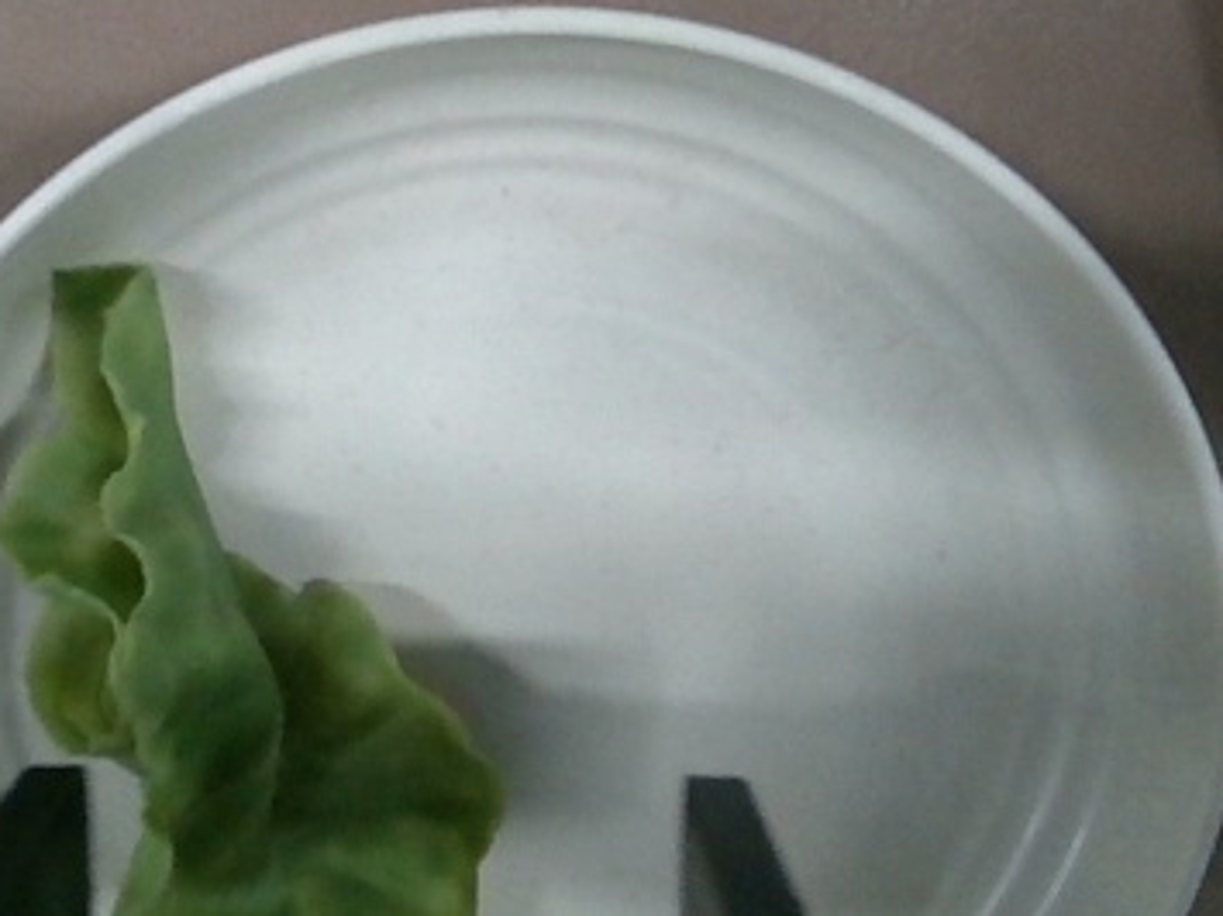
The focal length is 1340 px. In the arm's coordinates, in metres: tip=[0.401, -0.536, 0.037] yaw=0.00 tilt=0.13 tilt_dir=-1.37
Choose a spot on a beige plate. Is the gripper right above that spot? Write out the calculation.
Beige plate: at (804, 418)
Spot straight below the gripper: (385, 867)
Error right in the picture ≈ 0.061 m
Error up in the picture ≈ 0.046 m
Picture right, in the arm's axes = (cos(yaw), sin(yaw)) = (cos(0.00), sin(0.00)) = (1.000, 0.000)
Picture up, in the arm's axes = (-sin(yaw), cos(yaw)) = (0.000, 1.000)
Move = error right · picture right + error up · picture up = 0.061 · (1.000, 0.000) + 0.046 · (0.000, 1.000) = (0.061, 0.046) m
Target = tip + move = (0.401, -0.536) + (0.061, 0.046) = (0.462, -0.490) m
Length of the move = √(0.061² + 0.046²) = 0.076 m
Lined up (within 0.02 m)? 0.076 ≥ 0.02, so no
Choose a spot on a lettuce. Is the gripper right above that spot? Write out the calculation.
Lettuce: at (235, 800)
Spot straight below the gripper: (385, 867)
Error right in the picture ≈ -0.016 m
Error up in the picture ≈ 0.013 m
Picture right, in the arm's axes = (cos(yaw), sin(yaw)) = (cos(0.00), sin(0.00)) = (1.000, 0.000)
Picture up, in the arm's axes = (-sin(yaw), cos(yaw)) = (0.000, 1.000)
Move = error right · picture right + error up · picture up = -0.016 · (1.000, 0.000) + 0.013 · (0.000, 1.000) = (-0.016, 0.013) m
Target = tip + move = (0.401, -0.536) + (-0.016, 0.013) = (0.385, -0.523) m
Length of the move = √((-0.016)² + 0.013²) = 0.021 m
Lined up (within 0.02 m)? 0.021 ≥ 0.02, so no
